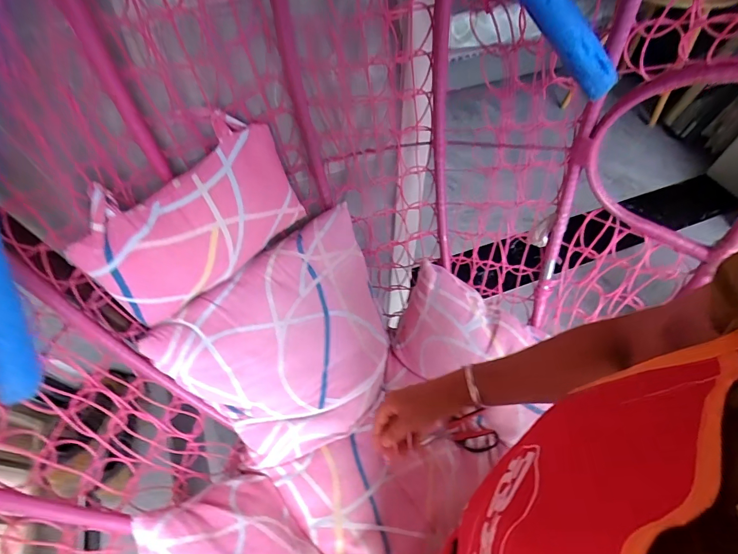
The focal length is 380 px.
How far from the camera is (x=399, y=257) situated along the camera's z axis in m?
0.826

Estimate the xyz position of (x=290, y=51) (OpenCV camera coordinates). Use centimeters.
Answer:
(-10.9, -31.2, 52.9)

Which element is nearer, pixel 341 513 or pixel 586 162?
pixel 586 162

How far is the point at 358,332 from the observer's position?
2.519ft

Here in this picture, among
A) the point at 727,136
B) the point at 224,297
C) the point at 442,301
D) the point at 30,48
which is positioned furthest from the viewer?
the point at 727,136

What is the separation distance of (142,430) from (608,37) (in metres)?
0.853

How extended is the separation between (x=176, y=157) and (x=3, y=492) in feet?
1.516

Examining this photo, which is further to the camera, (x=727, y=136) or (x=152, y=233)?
(x=727, y=136)

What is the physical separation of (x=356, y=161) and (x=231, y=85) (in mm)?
267

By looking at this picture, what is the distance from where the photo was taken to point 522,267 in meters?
0.773

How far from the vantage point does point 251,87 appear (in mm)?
543

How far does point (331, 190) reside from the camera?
2.465 ft

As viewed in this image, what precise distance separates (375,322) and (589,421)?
0.570 metres

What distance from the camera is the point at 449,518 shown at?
66.7 cm

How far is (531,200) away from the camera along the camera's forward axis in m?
0.696

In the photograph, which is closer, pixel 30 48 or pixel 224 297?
pixel 30 48

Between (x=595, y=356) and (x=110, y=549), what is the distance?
2.180ft

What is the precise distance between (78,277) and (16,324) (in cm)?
19.4

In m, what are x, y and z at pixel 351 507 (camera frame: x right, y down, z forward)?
(-0.030, 0.408, 0.676)

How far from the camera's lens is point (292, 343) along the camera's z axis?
2.321 ft

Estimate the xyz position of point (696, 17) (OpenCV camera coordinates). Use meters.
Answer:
(0.339, -0.268, 0.396)

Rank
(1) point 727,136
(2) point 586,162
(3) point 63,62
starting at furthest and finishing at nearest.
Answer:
(1) point 727,136, (2) point 586,162, (3) point 63,62

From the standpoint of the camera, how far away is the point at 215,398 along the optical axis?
66.5 cm
